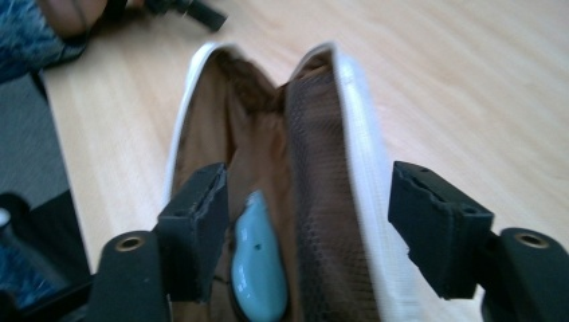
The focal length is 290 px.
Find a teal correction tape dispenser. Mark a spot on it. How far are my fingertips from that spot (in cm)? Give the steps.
Where the fingertips would meet: pixel (306, 183), depth: about 11.2 cm
Teal correction tape dispenser: pixel (258, 271), depth: about 19.3 cm
Ahead = object depth - fingertip depth = 19.3 - 11.2 = 8.1 cm
Right of the fingertips: about -2.6 cm
Down from the fingertips: about 6.5 cm
Distance = sqrt(ahead^2 + right^2 + down^2) = sqrt(8.1^2 + (-2.6)^2 + 6.5^2) = 10.7 cm
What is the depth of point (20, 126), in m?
1.146
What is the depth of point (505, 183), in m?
0.238
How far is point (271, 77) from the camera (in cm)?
30.4
